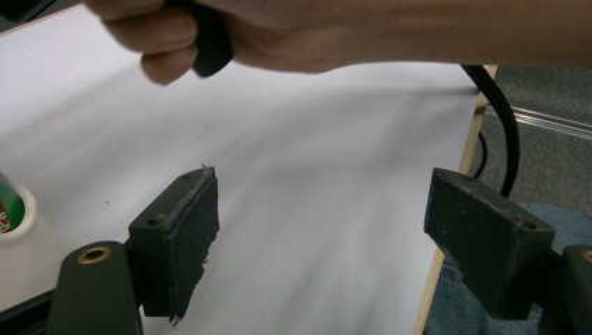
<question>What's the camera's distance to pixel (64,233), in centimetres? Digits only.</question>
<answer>16.8</answer>
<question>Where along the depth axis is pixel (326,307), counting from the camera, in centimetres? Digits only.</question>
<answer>13.5</answer>
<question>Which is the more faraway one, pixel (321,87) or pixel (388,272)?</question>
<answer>pixel (321,87)</answer>
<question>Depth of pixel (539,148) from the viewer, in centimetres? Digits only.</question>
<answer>101.6</answer>
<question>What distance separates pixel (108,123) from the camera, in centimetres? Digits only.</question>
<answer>23.2</answer>
